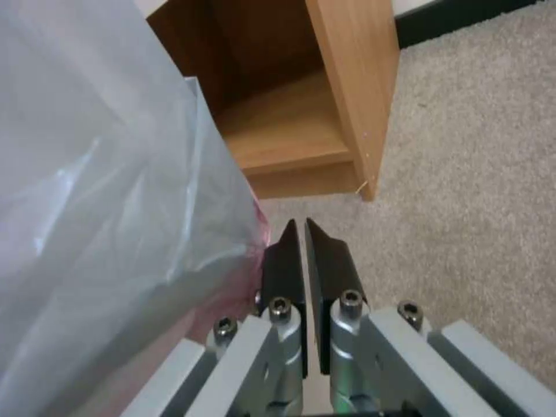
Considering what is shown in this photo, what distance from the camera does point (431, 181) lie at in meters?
0.382

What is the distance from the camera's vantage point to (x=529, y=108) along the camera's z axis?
1.218 feet

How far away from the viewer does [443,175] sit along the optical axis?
37.9 cm

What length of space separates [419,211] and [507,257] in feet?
0.333

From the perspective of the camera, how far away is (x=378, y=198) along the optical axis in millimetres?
410

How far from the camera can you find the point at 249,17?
675 mm

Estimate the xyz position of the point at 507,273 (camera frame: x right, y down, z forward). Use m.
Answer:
(0.236, 0.050, 0.284)

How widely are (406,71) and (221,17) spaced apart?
0.450m

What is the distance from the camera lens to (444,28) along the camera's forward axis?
552 millimetres

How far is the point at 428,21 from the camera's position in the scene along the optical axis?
55.9cm

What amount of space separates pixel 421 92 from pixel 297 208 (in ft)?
0.873

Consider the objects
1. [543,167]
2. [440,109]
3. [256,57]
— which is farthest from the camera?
[256,57]

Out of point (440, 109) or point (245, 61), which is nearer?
point (440, 109)

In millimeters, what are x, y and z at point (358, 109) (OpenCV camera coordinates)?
(110, -102, 380)

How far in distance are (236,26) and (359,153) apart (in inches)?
18.85

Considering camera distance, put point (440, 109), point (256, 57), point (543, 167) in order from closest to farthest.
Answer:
point (543, 167) → point (440, 109) → point (256, 57)

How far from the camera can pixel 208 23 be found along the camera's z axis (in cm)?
68.3

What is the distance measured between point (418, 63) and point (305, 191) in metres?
0.299

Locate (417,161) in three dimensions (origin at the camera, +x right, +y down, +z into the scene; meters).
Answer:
(0.207, -0.052, 0.411)

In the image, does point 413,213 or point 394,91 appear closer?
point 413,213

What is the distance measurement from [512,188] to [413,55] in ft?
1.054

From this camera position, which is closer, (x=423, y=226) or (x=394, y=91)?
(x=423, y=226)

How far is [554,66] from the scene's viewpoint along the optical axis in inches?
15.24
